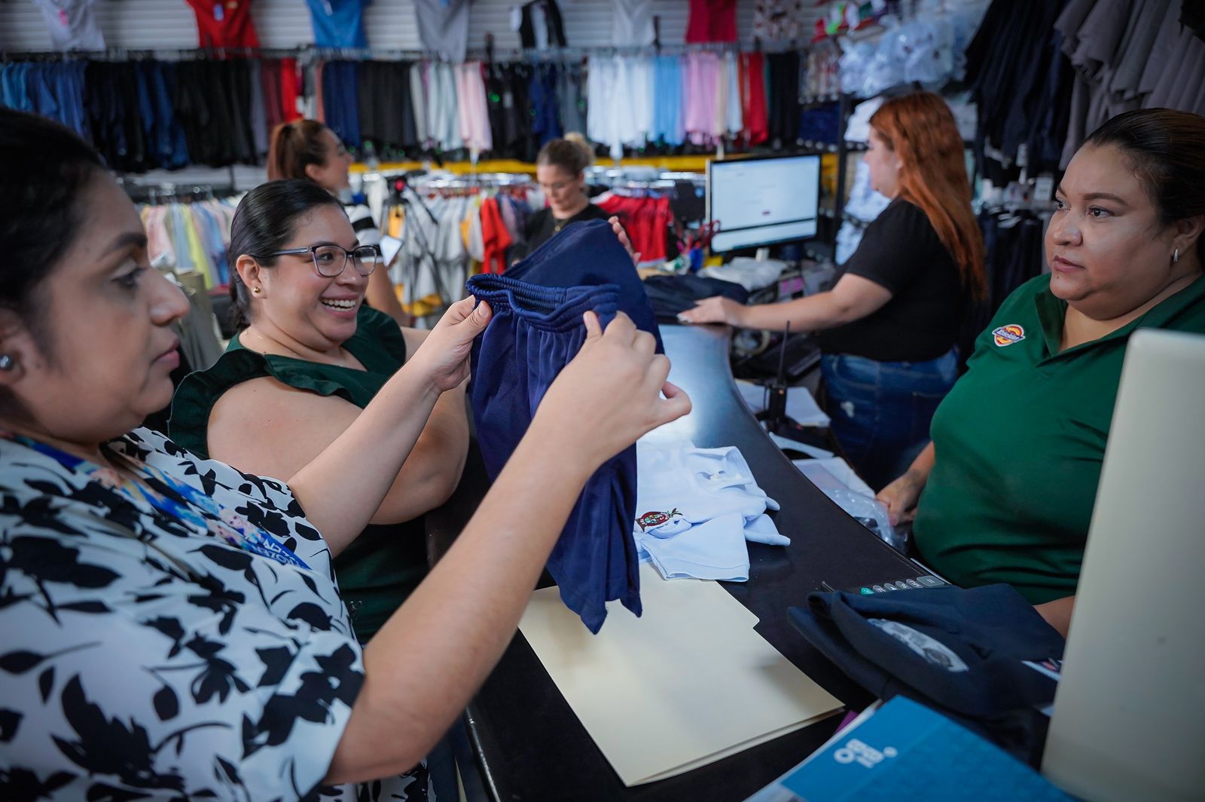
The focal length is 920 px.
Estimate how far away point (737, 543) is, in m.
1.20
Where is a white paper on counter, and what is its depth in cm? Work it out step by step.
Position in the image: (672, 677)
Edge pixels: (520, 629), (835, 711)
Size in the image = √((835 − 520)² + (711 − 629)²) = 325 px
Real size ≈ 35.4 cm
Depth = focal length × real size / size in the image = 920 × 35.4 / 325 = 100.2 cm
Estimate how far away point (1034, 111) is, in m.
3.00
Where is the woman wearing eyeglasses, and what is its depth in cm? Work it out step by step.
Position in the image: (318, 380)
Edge pixels: (253, 192), (395, 608)
Size in the image = √((395 − 253)² + (608 − 192)²) = 440 px
Real size ≈ 66.9 cm
Depth = focal length × real size / size in the image = 920 × 66.9 / 440 = 139.9 cm
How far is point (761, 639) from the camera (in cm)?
104.8
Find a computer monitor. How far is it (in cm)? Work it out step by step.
Position in the image: (763, 200)
Edge pixels: (708, 215), (819, 186)
Size in the image = √((819 − 708)² + (215 − 186)²) = 115 px
Real size ≈ 40.2 cm
Depth = focal length × real size / size in the image = 920 × 40.2 / 115 = 321.6 cm
